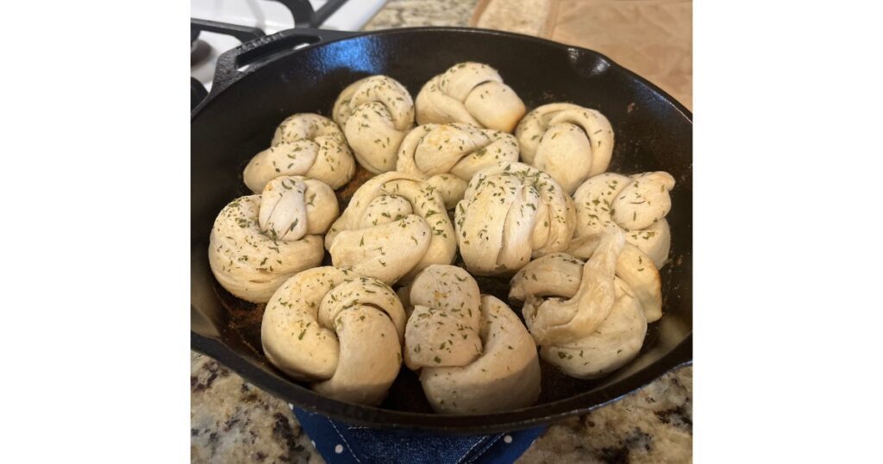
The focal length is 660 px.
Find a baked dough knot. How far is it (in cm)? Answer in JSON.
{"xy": [589, 305], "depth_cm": 32.9}
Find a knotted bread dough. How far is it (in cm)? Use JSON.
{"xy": [467, 346], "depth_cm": 30.6}
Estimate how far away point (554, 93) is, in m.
0.484
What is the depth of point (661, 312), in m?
0.366
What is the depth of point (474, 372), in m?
0.299
